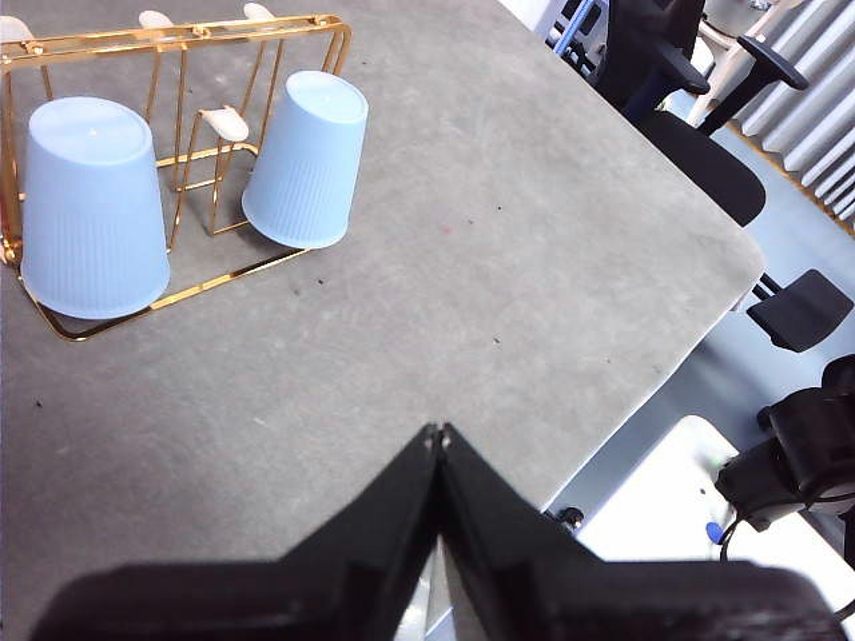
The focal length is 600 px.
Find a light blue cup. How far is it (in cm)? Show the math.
Position in the image: (96, 263)
Endpoints: (95, 98), (95, 318)
Size in the image = 318 - 98 = 220 px
Actual size ≈ 12.6 cm
Distance from the camera = focal length × actual size / size in the image = 600 × 12.6 / 220 = 34.4 cm
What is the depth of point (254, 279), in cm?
48.2
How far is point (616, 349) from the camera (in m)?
0.61
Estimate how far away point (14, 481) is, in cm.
34.0
